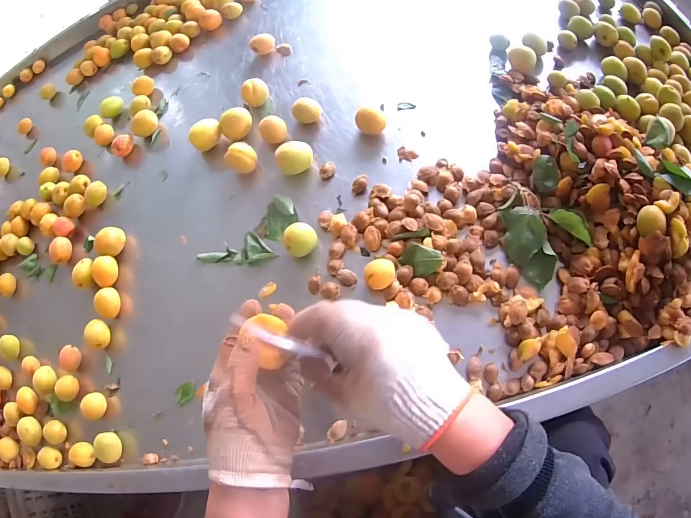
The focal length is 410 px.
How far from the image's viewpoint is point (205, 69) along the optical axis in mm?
618

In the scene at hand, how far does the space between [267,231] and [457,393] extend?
12.04 inches

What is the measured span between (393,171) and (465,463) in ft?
1.159

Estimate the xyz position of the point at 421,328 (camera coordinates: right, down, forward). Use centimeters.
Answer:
(5.5, 4.9, 28.6)

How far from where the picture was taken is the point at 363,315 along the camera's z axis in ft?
0.878

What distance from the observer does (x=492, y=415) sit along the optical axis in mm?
255

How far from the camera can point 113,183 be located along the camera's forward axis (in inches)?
21.94

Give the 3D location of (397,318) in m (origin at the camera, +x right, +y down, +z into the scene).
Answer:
(0.036, 0.041, 0.278)

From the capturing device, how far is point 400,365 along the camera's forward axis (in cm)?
25.1

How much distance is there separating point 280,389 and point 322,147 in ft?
1.078

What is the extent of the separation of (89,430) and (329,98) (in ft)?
1.844

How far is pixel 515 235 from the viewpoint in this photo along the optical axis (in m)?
0.424

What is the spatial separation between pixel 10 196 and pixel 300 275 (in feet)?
2.230

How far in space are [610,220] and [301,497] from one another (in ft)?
1.794

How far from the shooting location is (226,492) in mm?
238

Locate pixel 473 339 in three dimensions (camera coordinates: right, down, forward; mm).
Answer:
(134, 80, 403)

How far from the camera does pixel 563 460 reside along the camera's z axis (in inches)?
10.12

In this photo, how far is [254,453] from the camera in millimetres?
247
